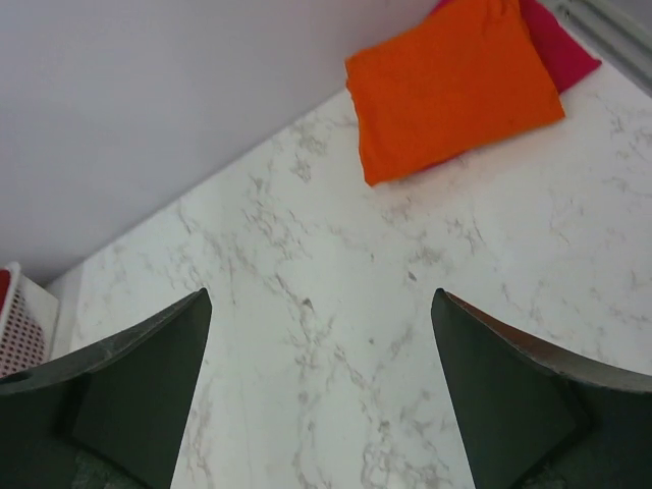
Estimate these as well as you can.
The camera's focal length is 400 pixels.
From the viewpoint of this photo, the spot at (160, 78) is 54.9 cm away.
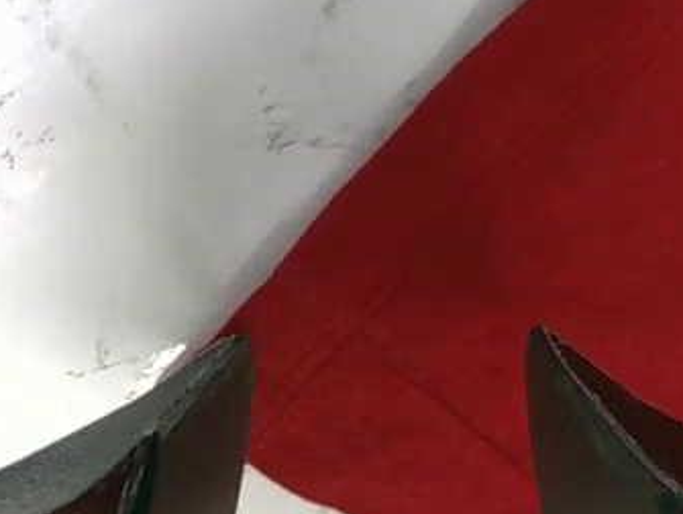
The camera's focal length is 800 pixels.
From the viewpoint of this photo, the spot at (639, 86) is 14.4 cm away.
